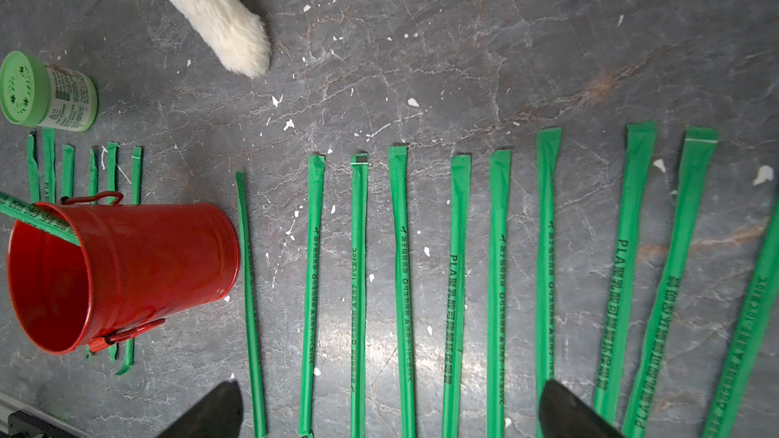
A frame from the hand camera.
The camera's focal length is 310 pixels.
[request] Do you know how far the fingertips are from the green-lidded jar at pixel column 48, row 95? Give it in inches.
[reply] 17.3
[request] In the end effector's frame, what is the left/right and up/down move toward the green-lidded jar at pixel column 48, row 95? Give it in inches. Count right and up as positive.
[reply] [-13.8, 2.1]
